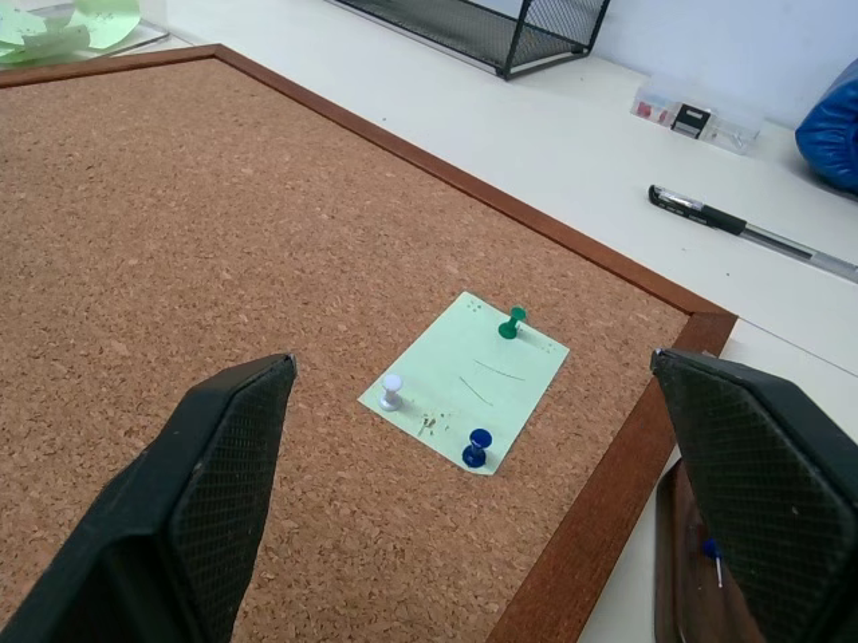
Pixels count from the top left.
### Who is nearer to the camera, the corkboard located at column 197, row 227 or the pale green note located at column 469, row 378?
the pale green note

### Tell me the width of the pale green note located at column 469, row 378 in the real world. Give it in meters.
about 0.050 m

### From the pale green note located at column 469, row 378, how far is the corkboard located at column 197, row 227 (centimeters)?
about 13.5 cm

